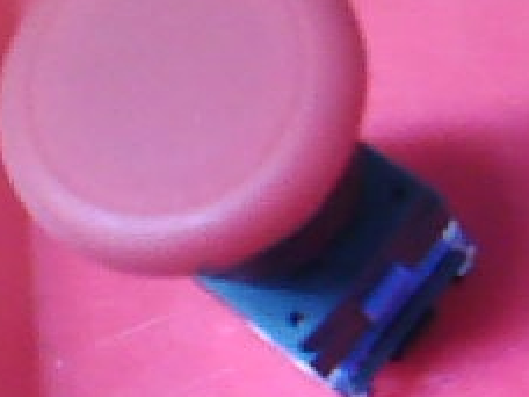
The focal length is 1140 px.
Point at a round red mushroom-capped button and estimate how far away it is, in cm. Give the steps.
Pixel: (182, 84)
Edge pixels: (1, 94), (363, 94)
Span in pixels = 363 - 1 = 362 px
True span ≈ 3.8 cm
Depth = focal length × true span / span in pixels = 1140 × 3.8 / 362 = 12.0 cm
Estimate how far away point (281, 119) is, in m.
0.111
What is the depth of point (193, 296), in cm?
19.3
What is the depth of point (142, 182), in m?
0.113
